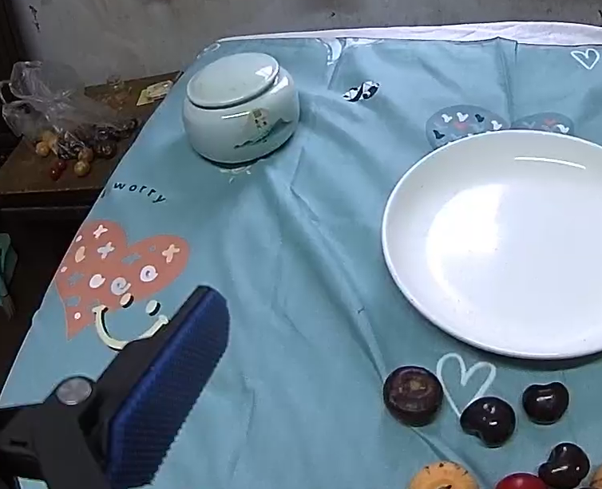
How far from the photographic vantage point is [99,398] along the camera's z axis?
8.1cm

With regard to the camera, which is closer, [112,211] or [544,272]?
[544,272]

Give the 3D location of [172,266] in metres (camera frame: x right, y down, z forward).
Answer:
(-0.122, 0.023, 0.454)

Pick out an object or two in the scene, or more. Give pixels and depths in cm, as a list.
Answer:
- fruits (567, 465): 25.3 cm

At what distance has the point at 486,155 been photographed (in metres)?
0.447

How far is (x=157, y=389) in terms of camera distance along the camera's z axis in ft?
0.292

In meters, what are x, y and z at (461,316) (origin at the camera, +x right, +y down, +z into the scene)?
(0.119, 0.057, 0.356)

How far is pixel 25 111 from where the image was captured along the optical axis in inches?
44.06

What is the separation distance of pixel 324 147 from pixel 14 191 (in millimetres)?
979

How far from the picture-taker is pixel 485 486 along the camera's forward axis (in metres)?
0.277

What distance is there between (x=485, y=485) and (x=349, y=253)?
0.225 metres

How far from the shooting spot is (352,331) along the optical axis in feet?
1.236

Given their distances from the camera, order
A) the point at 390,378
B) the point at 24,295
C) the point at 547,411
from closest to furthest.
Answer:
the point at 547,411 → the point at 390,378 → the point at 24,295

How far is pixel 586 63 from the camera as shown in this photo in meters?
0.539

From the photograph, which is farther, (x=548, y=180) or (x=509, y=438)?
(x=548, y=180)

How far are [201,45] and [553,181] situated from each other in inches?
43.94

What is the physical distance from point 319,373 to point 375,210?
0.170 meters

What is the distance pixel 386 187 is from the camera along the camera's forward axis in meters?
0.472
